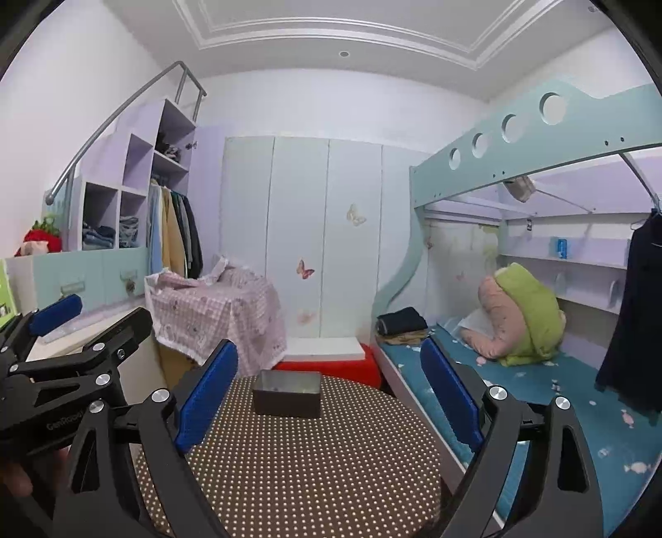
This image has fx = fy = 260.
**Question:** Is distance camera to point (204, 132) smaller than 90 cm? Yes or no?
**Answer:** no

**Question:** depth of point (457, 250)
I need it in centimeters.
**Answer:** 187.5 cm

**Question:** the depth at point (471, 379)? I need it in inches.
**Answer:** 3.3 in

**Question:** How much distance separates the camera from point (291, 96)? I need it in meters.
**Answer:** 1.669 m

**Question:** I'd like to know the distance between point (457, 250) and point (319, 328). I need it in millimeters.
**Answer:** 1262 mm

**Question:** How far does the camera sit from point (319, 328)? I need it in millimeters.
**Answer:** 1871 mm

